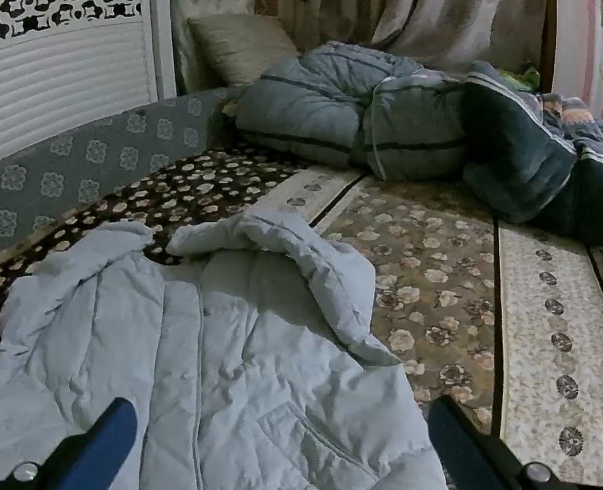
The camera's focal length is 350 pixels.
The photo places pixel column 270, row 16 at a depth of seventy-one inches.
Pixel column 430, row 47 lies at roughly sixty-three inches from the camera.
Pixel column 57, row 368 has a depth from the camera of fourteen inches.
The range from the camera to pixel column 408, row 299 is twenty-three inches.
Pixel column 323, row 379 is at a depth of sixteen inches.
